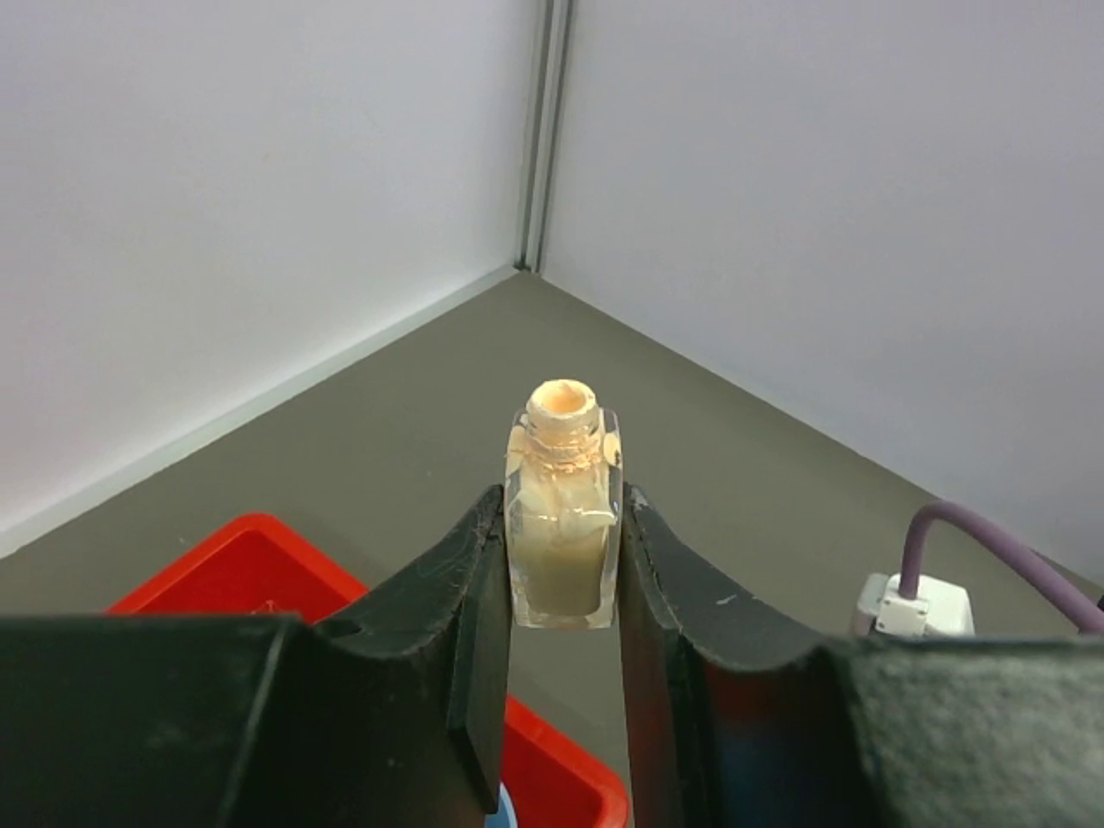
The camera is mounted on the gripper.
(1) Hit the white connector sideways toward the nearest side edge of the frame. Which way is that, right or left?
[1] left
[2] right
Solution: [2] right
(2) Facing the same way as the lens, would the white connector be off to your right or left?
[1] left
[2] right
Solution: [2] right
